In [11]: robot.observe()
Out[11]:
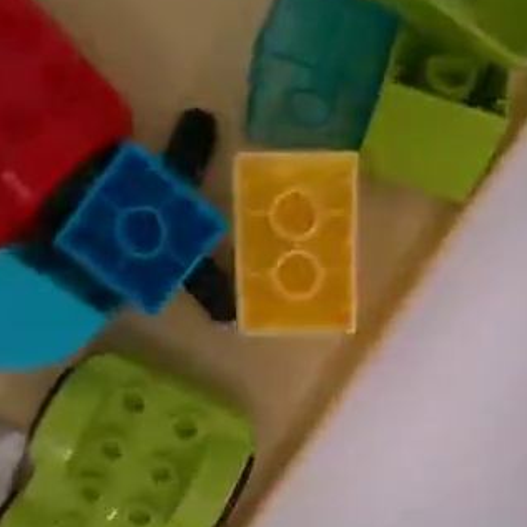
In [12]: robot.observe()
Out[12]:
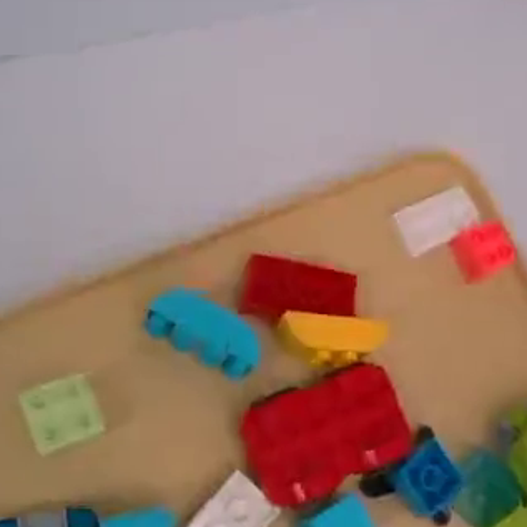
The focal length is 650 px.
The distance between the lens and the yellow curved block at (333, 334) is 363 mm.
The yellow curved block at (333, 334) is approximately 27 mm in width.
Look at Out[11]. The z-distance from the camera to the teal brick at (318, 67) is 169 mm.
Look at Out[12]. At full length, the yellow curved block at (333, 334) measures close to 55 mm.
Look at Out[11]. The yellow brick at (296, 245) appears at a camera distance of 175 mm.
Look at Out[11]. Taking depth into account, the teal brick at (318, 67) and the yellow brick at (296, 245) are 46 mm apart.
